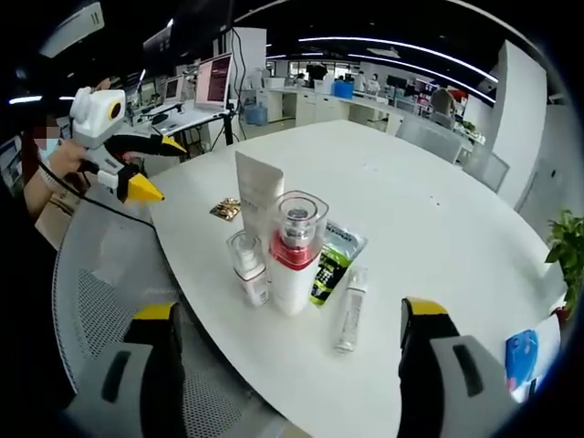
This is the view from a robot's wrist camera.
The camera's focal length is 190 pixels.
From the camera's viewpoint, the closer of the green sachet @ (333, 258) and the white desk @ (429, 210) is the green sachet.
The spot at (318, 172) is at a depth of 52 cm.
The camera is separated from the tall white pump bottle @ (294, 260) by 15 cm.
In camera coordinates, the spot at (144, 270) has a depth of 26 cm.
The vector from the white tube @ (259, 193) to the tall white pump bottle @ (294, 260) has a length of 6 cm.
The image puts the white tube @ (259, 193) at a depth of 16 cm.
